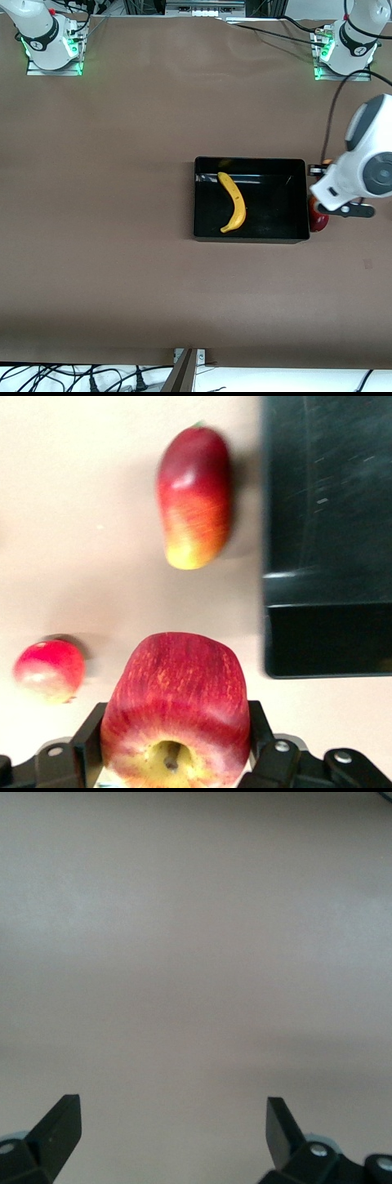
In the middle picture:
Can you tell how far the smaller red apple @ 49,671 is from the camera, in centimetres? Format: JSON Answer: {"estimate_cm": 35.7}
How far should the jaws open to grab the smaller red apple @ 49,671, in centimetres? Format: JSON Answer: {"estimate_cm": 7.7}
